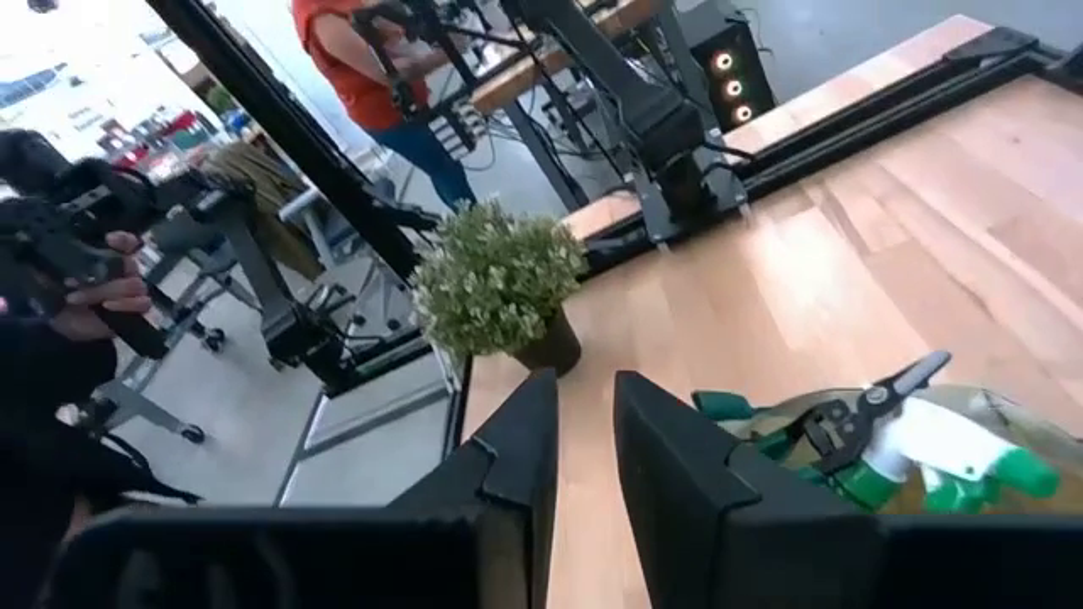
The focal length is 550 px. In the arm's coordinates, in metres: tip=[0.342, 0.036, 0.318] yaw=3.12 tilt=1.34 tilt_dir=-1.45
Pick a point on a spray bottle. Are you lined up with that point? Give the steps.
Spray bottle: at (940, 455)
Where the gripper would land if lowered vertically: below the image
Gap right in the image ~ 0.078 m
Gap up in the image ~ 0.077 m
Image right, in the arm's axes = (cos(yaw), sin(yaw)) = (cos(3.12), sin(3.12)) = (-1.000, 0.022)
Image up, in the arm's axes = (-sin(yaw), cos(yaw)) = (-0.022, -1.000)
Move = gap right * image right + gap up * image up = 0.078 * (-1.000, 0.022) + 0.077 * (-0.022, -1.000) = (-0.080, -0.075) m
Target = tip + move = (0.342, 0.036) + (-0.080, -0.075) = (0.262, -0.039) m
Distance to move = sqrt((-0.080)**2 + (-0.075)**2) = 0.110 m
Lined up (within 0.02 m)? 0.110 >= 0.02, so no
